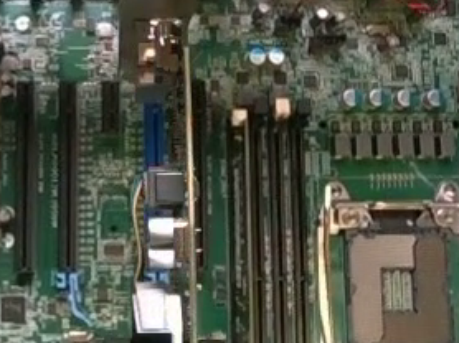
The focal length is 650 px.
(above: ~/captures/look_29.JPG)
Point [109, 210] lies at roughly 31 centimetres from the camera.
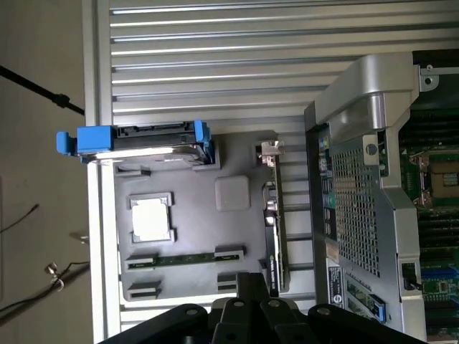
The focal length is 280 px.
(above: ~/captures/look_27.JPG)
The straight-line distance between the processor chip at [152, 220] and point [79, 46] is 128 centimetres.
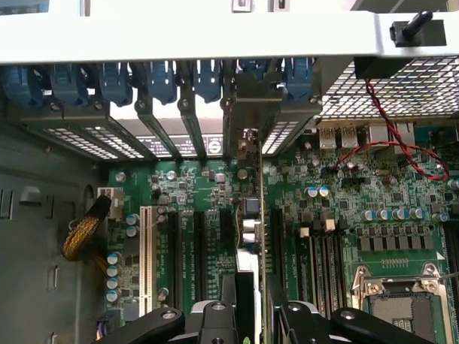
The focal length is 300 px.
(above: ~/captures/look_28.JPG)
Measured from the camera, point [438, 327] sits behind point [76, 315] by 3 centimetres.
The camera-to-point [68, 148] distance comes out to 19 centimetres.
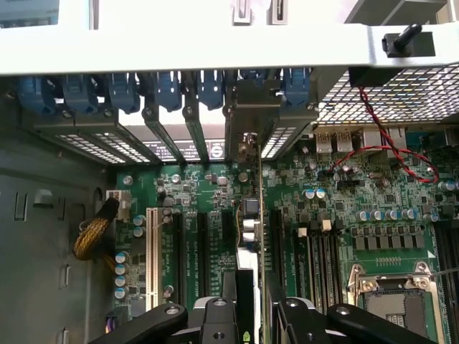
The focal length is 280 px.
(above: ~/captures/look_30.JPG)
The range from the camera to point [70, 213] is 19 centimetres.
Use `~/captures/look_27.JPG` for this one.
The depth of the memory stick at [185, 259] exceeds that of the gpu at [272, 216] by 6 centimetres.
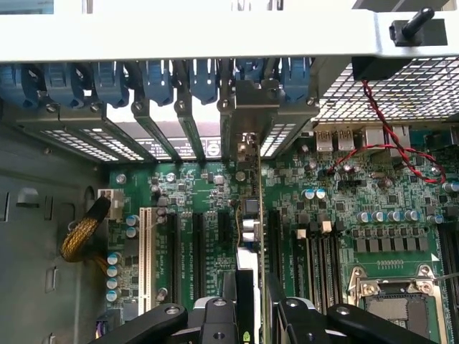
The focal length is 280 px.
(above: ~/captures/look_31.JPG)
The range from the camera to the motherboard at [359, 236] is 23 centimetres.
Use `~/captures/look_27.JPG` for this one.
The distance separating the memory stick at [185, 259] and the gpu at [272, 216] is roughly 13 centimetres.
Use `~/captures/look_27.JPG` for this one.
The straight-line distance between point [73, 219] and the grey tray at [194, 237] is 109 centimetres.
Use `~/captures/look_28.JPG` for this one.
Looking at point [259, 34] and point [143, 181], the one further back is point [143, 181].
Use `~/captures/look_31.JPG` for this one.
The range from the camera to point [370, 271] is 23 centimetres.
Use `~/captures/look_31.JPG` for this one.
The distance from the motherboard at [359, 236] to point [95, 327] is 22 centimetres.
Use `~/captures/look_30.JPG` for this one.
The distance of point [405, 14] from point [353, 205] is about 19 centimetres.
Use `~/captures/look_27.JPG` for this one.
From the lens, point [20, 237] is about 124 centimetres away.
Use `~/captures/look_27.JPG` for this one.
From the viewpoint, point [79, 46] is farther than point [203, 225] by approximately 92 centimetres.
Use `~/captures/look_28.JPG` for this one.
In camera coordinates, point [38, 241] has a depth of 16 centimetres.
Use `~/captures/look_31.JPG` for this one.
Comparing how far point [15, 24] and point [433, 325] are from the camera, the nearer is point [15, 24].
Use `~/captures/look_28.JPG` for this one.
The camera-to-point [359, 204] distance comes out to 24 centimetres.
